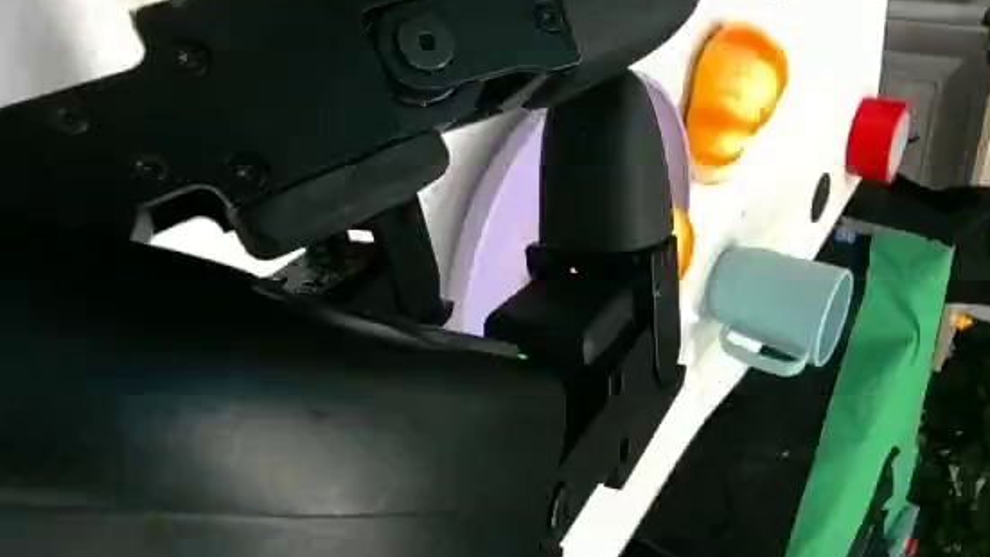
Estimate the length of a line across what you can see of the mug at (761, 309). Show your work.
Physical size ≈ 11.2 cm
Opposite edges: (706, 295), (841, 329)
Size in the image = √((841 - 706)² + (329 - 295)²) = 139 px
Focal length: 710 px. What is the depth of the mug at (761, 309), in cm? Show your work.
Depth = focal length · physical size / size in the image = 710 · 11.2 / 139 = 57.2 cm
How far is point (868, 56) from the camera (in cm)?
77.7
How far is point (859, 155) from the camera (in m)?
0.81
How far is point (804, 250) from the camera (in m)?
0.77
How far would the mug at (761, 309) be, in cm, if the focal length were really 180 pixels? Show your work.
Depth = focal length · physical size / size in the image = 180 · 11.2 / 139 = 14.5 cm
